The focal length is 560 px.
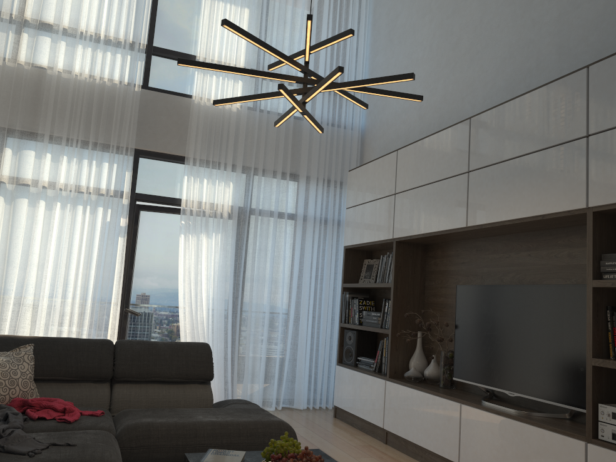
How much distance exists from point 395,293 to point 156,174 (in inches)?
107

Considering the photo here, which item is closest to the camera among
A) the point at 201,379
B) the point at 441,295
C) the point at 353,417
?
the point at 201,379

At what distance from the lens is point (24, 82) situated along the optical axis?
5025mm

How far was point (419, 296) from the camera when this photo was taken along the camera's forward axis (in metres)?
4.77

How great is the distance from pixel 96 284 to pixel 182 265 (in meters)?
0.79

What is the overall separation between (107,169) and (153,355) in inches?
92.2

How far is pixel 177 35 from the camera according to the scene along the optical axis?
19.3ft

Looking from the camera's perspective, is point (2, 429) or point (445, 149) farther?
point (445, 149)

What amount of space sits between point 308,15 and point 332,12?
437 cm

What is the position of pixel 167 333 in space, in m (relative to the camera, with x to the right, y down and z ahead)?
(-1.43, 1.04, 5.67)

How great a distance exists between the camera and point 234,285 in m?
5.63

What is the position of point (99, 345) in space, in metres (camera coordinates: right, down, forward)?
(-1.35, 0.75, 3.62)

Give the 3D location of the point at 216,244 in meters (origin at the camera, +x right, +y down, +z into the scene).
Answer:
(-0.90, 0.13, 5.48)

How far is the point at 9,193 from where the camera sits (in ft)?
16.0

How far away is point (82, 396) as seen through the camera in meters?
3.39

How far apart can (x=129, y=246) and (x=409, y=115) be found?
9.92 ft

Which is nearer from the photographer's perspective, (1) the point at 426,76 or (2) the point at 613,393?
(2) the point at 613,393

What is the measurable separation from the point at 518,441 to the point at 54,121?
4672 mm

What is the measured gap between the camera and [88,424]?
285 centimetres

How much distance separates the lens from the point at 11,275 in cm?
493

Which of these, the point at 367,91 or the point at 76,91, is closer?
the point at 367,91

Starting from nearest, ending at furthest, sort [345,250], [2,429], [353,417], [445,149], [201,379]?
1. [2,429]
2. [201,379]
3. [445,149]
4. [353,417]
5. [345,250]

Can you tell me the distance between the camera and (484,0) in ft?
14.7
